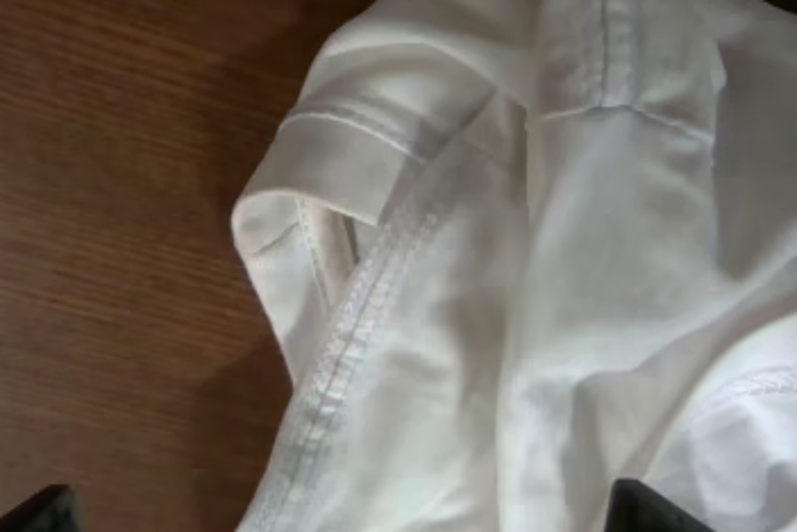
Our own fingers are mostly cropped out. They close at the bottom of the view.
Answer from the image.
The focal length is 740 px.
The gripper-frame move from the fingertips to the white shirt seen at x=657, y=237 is 2.3 inches right, 0.6 inches up and 2.1 inches forward.
